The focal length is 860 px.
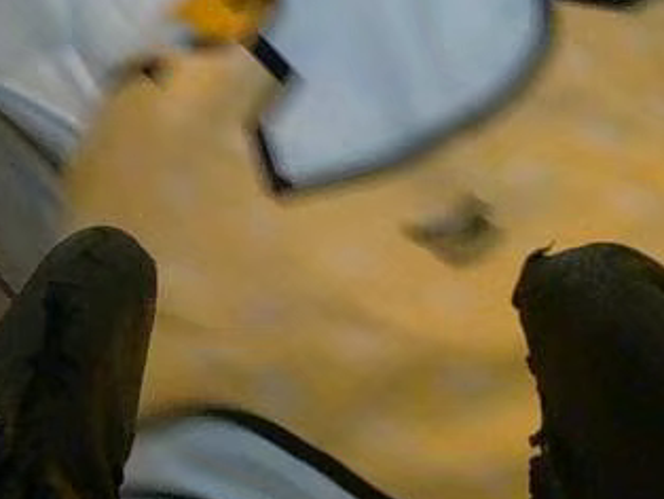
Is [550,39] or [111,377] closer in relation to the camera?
[111,377]

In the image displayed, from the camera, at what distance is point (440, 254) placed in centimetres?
24.7

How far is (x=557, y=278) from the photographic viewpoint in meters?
0.099

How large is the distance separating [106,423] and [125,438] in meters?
0.010

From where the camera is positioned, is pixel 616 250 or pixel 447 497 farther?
pixel 447 497

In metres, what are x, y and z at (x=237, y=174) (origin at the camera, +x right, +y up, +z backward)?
(-0.030, 0.023, -0.263)

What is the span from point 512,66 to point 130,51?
6.32 inches

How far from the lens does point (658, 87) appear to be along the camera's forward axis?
273 millimetres

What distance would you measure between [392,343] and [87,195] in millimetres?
133

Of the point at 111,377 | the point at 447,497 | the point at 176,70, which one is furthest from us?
the point at 176,70

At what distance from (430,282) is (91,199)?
0.130 m

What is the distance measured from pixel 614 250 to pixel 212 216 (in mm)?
180

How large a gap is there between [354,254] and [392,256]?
11 millimetres

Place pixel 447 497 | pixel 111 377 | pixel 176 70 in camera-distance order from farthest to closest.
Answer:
pixel 176 70
pixel 447 497
pixel 111 377

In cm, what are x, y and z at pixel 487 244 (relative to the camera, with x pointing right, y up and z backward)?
(4.4, 0.2, -24.8)

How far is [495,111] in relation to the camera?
25.9cm

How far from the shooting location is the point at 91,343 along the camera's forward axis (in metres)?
0.078

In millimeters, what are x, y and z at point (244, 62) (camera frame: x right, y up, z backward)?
(-28, 60, -270)

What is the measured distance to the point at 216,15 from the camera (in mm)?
288

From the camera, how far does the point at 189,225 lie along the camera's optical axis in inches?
10.47

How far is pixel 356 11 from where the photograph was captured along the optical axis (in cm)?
26.3

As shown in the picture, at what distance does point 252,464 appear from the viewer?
0.254 m
